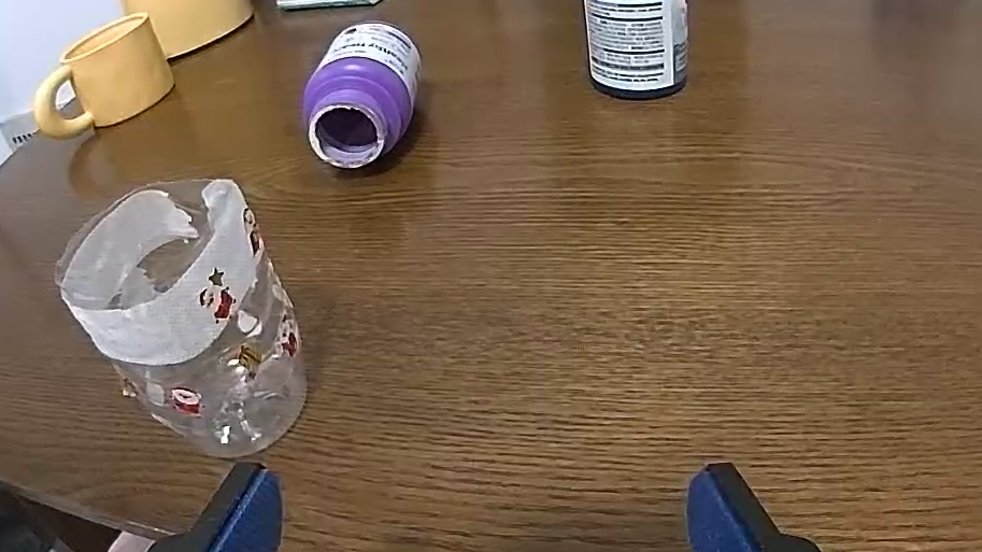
1. Grasp planning: width of the purple bottle? Roughly is fine.
0.06 metres
2. In terms of depth, which comes first from the camera: the purple bottle or the yellow mug?
the purple bottle
